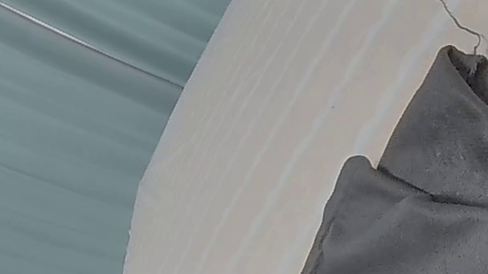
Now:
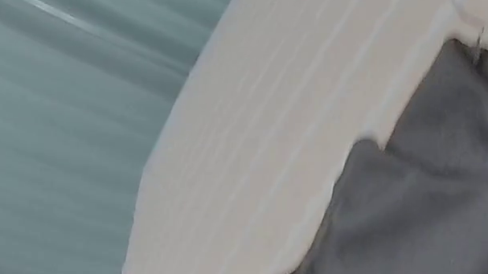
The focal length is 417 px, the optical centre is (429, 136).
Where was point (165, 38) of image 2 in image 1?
[162, 54]
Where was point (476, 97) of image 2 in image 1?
[473, 114]
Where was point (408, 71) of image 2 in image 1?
[401, 86]
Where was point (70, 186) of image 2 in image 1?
[67, 204]
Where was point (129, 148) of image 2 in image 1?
[126, 164]
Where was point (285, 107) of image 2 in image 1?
[276, 124]
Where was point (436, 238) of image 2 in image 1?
[434, 269]
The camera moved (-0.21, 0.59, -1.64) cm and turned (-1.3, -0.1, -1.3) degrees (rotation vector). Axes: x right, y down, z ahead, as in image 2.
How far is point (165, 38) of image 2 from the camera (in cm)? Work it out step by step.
In image 1: (162, 54)
Lens distortion: too large to triangulate
Depth by eye ≈ 144.9 cm
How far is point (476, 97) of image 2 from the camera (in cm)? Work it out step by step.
In image 1: (473, 114)
Lens distortion: small
With the camera's turn undone = (473, 114) rotated by (1.3, 0.1, 1.3) degrees = (474, 106)
Parallax in y = 106 − 97 = 9 px, too small to triangulate
Depth by eye ≈ 21.8 cm
